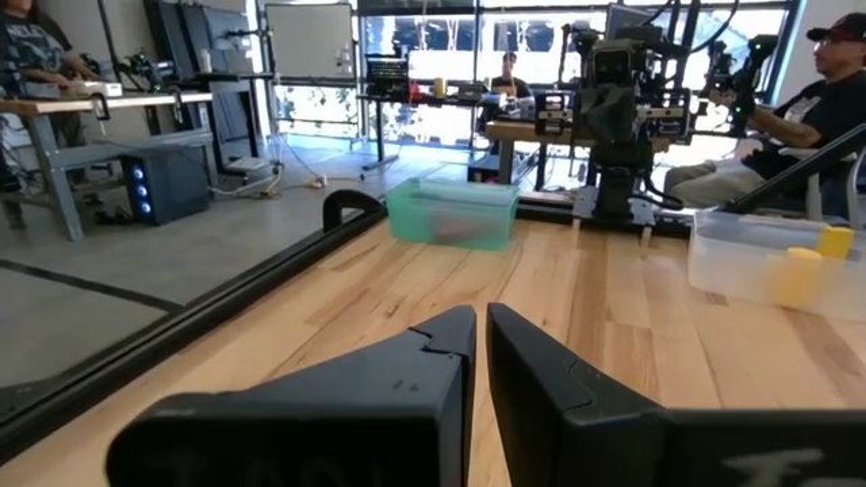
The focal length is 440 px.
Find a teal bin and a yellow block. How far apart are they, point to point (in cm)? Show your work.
Teal bin: at (455, 214), depth ≈ 62.8 cm
Yellow block: at (794, 271), depth ≈ 47.0 cm
Offset in the image plane ≈ 36.9 cm
Depth offset = 62.8 - 47.0 = 15.8 cm
Straight-line distance = √(offset in the image plane² + depth offset²) = √(36.9² + 15.8²) = 40.1 cm
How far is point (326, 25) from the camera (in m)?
4.597
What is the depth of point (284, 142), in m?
5.287
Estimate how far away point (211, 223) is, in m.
3.321
